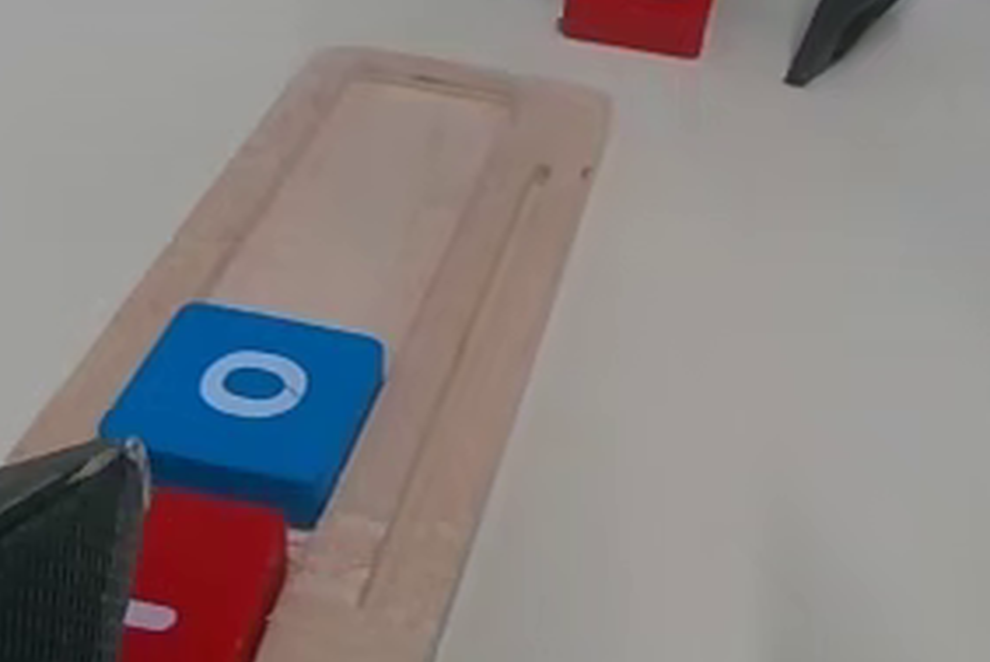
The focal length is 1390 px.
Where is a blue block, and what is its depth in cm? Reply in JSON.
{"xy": [246, 404], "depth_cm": 18.3}
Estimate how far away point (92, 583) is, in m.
0.094
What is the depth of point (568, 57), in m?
0.294
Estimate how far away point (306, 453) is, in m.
0.177
